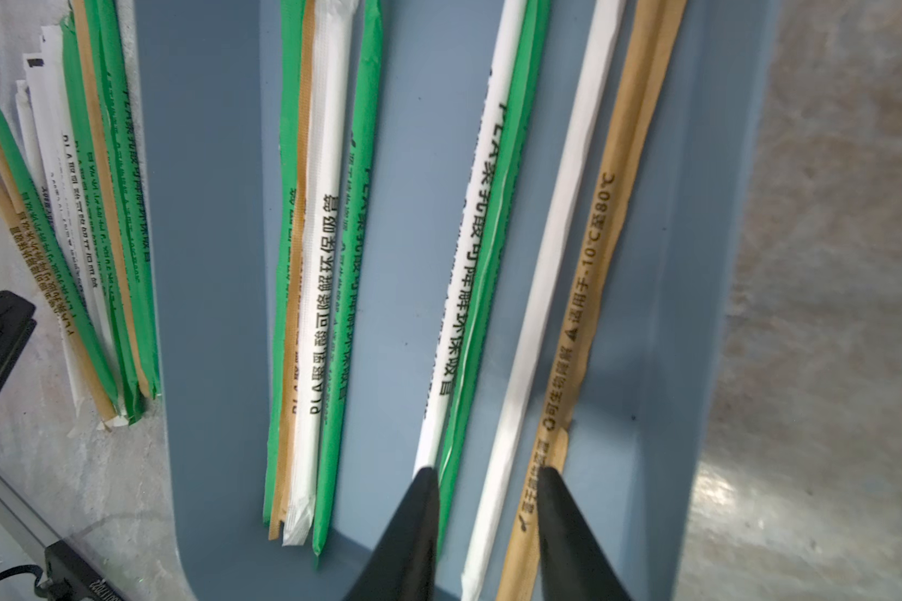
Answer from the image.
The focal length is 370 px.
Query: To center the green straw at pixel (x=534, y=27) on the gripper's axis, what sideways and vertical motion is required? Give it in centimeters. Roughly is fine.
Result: right: 1, up: 10
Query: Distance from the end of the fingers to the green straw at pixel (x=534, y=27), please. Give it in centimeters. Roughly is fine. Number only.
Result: 12
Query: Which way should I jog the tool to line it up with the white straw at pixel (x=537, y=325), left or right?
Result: right
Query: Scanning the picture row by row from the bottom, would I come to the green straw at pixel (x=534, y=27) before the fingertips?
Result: no
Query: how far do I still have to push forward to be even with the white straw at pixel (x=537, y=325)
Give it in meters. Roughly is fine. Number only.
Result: 0.03
